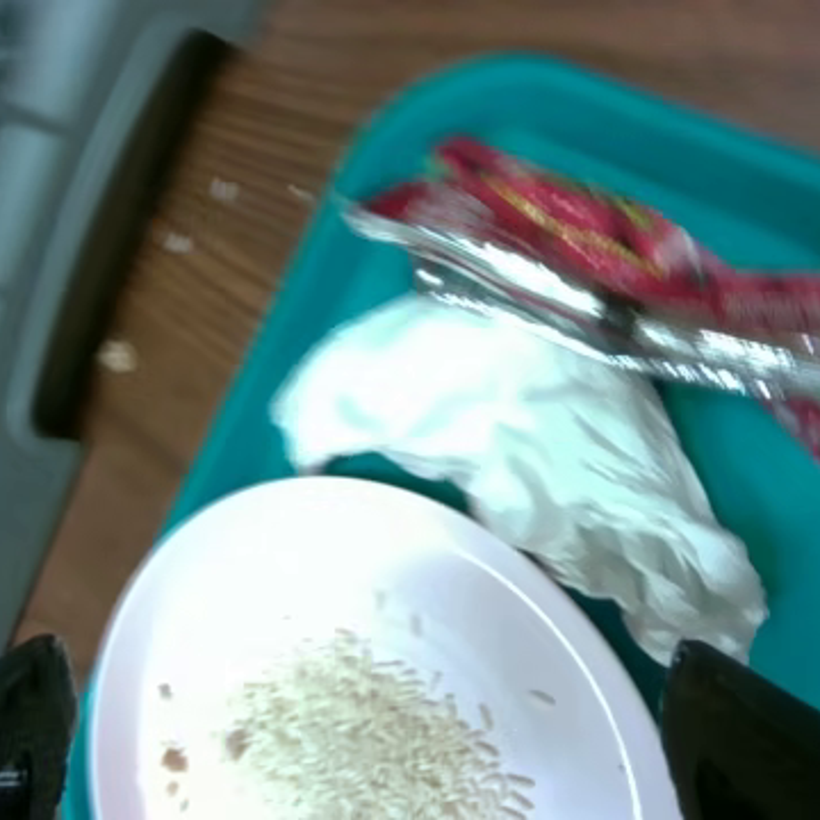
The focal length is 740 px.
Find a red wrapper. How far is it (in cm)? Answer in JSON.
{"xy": [602, 238], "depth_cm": 17.6}
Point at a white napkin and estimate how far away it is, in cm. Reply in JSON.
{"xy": [429, 388], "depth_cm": 19.1}
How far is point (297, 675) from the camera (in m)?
0.226
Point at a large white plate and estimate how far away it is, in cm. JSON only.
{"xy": [267, 577], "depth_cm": 22.9}
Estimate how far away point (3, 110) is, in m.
0.204
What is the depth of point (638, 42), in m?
0.196
